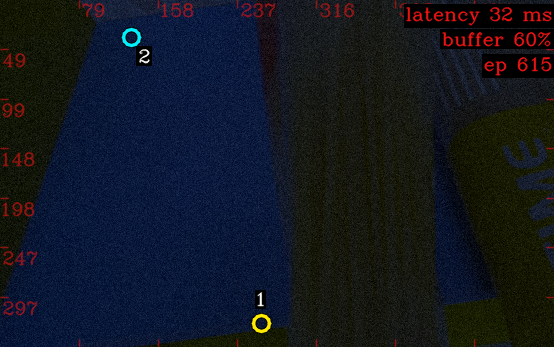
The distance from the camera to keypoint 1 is 16 cm.
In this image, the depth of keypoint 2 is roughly 28 cm.
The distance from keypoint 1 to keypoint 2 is 20 cm.
